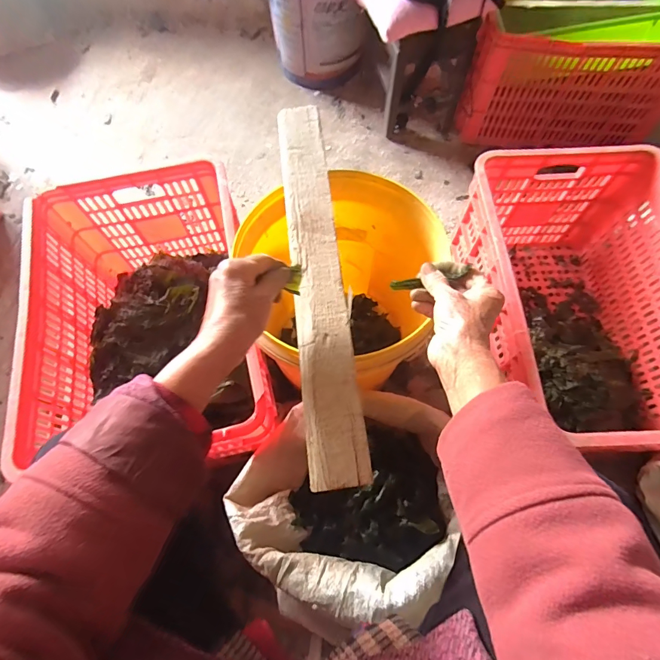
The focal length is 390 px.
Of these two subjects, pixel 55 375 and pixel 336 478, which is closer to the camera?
pixel 336 478

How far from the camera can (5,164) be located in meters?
1.12

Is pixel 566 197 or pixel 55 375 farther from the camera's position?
pixel 566 197

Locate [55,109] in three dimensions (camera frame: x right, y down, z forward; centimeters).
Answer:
(-85.4, -68.8, 120.7)

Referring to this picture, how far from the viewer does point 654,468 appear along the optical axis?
691 millimetres

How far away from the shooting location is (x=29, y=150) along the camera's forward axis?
3.726 feet

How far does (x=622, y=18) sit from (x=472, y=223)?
651 mm

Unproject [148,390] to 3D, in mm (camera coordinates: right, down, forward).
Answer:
(-140, 46, 299)

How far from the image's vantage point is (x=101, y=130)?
1165 mm

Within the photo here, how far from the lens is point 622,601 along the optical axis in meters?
0.23

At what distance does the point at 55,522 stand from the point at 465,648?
1.054 feet

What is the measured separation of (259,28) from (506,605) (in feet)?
5.66

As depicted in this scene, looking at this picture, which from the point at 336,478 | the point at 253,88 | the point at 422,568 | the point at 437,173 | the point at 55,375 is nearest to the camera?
the point at 336,478

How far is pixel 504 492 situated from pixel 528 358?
34.0cm

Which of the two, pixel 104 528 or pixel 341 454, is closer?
pixel 104 528

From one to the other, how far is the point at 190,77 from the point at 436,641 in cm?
156.9

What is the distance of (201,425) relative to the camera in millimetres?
331

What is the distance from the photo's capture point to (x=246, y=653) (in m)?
0.33

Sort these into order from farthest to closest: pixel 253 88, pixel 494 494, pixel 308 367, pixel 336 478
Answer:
pixel 253 88, pixel 308 367, pixel 336 478, pixel 494 494

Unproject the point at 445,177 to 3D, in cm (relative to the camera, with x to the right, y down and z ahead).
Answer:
(33.1, -43.8, 111.6)

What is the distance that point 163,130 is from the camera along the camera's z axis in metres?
1.18

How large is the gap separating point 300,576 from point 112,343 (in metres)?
0.53

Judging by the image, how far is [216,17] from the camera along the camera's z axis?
1.38 meters
